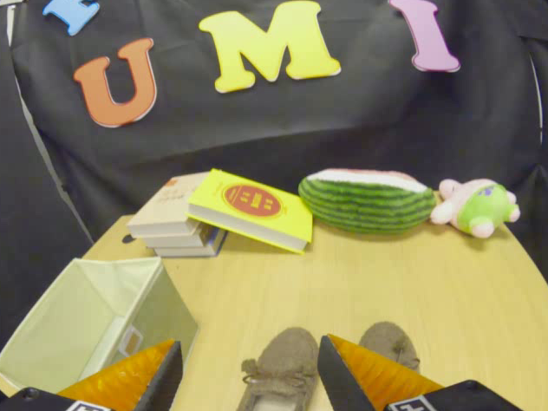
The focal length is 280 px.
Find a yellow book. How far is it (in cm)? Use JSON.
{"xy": [251, 206], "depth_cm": 60.7}
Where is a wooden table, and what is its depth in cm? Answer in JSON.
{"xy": [462, 303], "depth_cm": 35.8}
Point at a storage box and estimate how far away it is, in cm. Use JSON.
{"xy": [96, 321], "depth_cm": 45.1}
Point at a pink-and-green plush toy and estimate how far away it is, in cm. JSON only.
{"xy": [475, 208], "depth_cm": 44.1}
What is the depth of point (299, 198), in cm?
69.9
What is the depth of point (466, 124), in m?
0.62
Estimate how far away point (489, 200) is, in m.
0.41
